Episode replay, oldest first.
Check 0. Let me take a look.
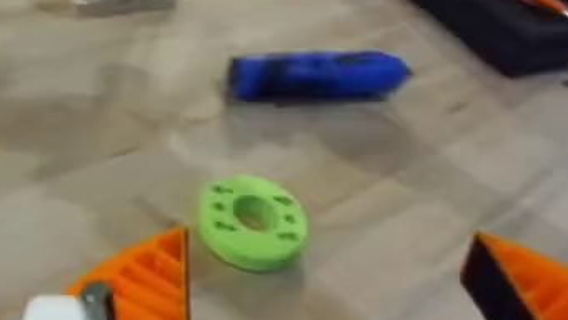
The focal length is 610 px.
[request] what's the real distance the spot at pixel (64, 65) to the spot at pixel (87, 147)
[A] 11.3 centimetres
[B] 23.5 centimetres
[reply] [A] 11.3 centimetres
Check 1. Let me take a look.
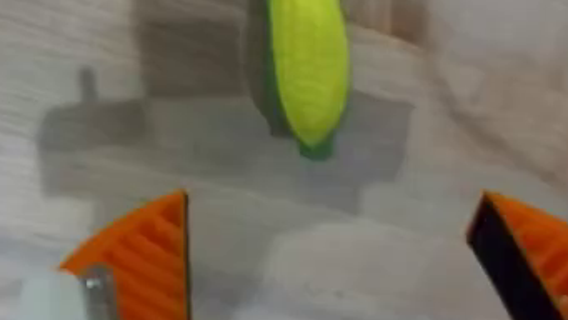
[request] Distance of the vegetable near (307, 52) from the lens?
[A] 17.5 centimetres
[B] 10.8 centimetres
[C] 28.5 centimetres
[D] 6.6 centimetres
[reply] [C] 28.5 centimetres
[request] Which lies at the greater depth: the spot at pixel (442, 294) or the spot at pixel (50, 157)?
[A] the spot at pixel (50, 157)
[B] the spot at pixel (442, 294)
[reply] [B] the spot at pixel (442, 294)
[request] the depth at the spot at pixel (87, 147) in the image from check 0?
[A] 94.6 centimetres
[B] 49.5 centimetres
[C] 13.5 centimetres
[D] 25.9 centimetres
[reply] [B] 49.5 centimetres
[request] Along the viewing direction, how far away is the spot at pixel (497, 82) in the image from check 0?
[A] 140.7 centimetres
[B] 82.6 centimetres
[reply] [B] 82.6 centimetres
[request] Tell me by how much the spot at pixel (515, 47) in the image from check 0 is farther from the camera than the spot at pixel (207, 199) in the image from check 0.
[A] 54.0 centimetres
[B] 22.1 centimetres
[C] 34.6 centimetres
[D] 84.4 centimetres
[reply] [C] 34.6 centimetres
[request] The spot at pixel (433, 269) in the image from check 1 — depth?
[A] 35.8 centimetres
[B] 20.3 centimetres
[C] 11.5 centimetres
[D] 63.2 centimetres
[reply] [A] 35.8 centimetres
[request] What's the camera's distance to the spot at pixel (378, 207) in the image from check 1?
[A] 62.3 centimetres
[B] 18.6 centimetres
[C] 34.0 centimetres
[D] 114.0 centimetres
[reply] [C] 34.0 centimetres
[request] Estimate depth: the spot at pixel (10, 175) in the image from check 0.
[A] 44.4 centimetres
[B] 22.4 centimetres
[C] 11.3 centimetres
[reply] [A] 44.4 centimetres
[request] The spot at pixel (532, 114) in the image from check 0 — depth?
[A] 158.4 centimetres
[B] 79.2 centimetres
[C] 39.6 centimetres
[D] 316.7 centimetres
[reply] [B] 79.2 centimetres
